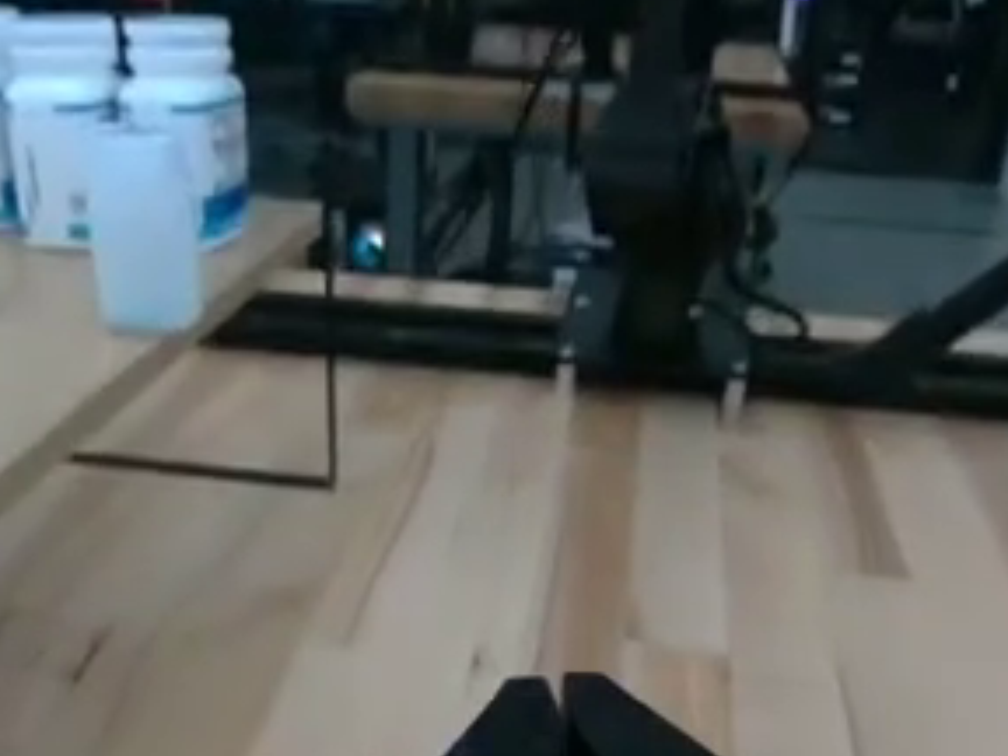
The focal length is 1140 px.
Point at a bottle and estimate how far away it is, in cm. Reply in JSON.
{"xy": [68, 75], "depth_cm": 42.4}
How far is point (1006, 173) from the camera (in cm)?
344.1
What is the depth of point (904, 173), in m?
3.468
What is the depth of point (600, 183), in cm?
67.5
